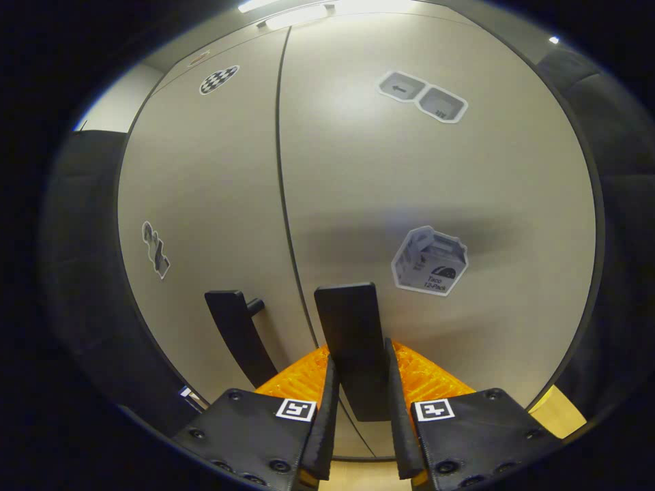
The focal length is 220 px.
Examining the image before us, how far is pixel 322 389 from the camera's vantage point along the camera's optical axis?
0.257 feet

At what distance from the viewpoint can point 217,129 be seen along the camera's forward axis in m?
0.143

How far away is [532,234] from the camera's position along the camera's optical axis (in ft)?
0.327

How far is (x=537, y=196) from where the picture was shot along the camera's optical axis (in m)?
0.094

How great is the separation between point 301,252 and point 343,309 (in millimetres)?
54

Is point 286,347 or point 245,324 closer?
point 245,324

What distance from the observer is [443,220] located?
0.115m

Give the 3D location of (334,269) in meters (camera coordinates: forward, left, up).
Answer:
(0.135, -0.004, -0.017)

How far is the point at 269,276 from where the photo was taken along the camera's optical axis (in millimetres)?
146

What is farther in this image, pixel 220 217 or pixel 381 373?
pixel 220 217

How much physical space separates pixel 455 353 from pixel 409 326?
0.164ft

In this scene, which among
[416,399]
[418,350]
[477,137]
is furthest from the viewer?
[418,350]

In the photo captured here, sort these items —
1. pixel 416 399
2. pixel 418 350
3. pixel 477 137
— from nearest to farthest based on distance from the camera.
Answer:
pixel 416 399
pixel 477 137
pixel 418 350

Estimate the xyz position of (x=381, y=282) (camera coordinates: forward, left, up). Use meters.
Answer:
(0.129, -0.033, -0.026)

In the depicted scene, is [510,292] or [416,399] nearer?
[416,399]

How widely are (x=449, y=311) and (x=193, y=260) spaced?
0.203 meters

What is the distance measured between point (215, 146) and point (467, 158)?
0.609 ft

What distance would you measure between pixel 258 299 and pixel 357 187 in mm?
110

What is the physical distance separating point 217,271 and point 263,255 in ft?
0.157

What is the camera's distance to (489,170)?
10.3cm

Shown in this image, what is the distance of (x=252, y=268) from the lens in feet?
0.488

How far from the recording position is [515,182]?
0.323 feet

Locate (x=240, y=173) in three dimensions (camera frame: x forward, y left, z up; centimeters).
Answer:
(14.2, 6.4, 5.8)
